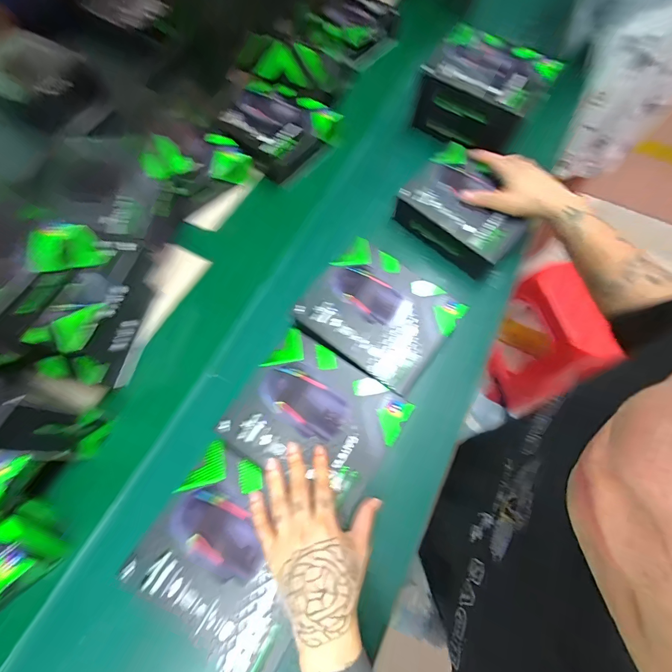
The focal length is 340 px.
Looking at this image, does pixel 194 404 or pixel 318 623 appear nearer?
pixel 318 623

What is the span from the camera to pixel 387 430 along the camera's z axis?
0.394m

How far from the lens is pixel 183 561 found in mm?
345

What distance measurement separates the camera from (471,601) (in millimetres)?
254

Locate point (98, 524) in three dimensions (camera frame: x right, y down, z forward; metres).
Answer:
(-0.296, 0.235, 0.419)

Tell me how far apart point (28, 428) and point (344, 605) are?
352mm

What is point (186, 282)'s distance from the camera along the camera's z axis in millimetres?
531

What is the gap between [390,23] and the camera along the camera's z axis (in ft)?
2.375

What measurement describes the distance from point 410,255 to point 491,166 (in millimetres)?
182

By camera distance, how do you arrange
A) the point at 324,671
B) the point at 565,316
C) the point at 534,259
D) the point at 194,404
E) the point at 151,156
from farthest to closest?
the point at 534,259 > the point at 565,316 > the point at 194,404 > the point at 151,156 > the point at 324,671

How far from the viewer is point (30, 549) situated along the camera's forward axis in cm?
36.2

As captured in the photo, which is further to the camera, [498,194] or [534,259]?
[534,259]

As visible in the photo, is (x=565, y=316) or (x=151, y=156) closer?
(x=151, y=156)

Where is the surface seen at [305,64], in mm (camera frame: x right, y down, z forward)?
(-52, -471, 583)

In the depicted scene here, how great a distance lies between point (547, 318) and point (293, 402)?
0.773 meters

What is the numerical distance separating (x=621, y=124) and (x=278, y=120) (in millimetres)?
702

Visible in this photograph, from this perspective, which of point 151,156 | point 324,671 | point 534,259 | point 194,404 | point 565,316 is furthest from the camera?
point 534,259

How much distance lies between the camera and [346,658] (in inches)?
11.10

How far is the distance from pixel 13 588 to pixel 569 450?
1.851 feet

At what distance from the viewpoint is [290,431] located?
39.2cm

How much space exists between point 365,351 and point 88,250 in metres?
0.354

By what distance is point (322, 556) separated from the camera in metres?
0.310

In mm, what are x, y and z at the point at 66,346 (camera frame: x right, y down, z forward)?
(-309, 12, 384)
